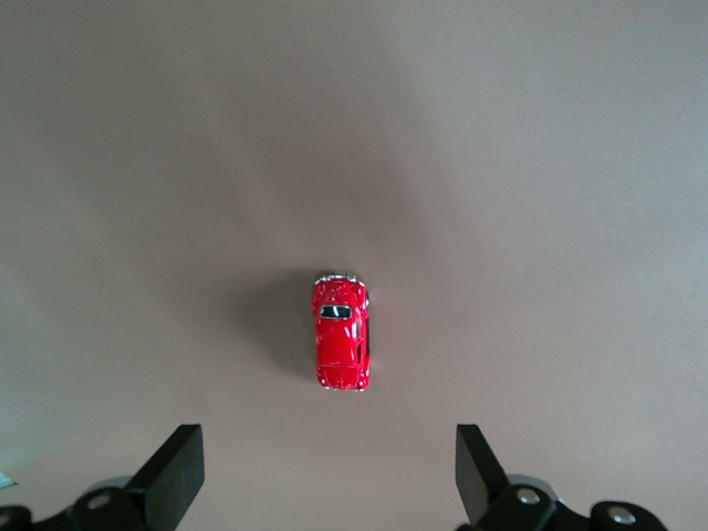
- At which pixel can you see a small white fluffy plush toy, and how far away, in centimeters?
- Small white fluffy plush toy not found
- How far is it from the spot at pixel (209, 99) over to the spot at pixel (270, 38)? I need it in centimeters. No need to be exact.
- 6 cm
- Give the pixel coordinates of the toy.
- (341, 333)
